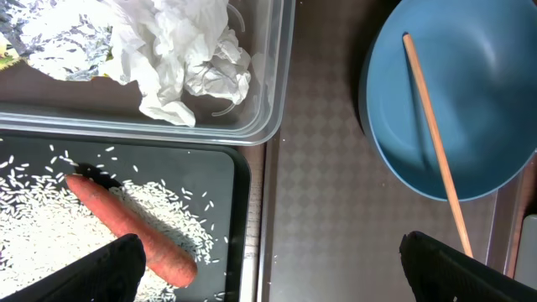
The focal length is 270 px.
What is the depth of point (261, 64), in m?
0.191
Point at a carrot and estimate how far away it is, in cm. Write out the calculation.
Pixel: (170, 261)
Edge pixels: (65, 180), (193, 280)
Apparent size = √((193 − 65)² + (280 − 180)²) = 162 px
Real size ≈ 13.1 cm
Depth = focal length × real size ÷ apparent size = 270 × 13.1 ÷ 162 = 21.8 cm
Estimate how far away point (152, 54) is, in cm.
18.1
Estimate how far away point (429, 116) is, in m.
0.270
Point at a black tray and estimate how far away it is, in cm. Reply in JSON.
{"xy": [204, 168], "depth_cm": 24.8}
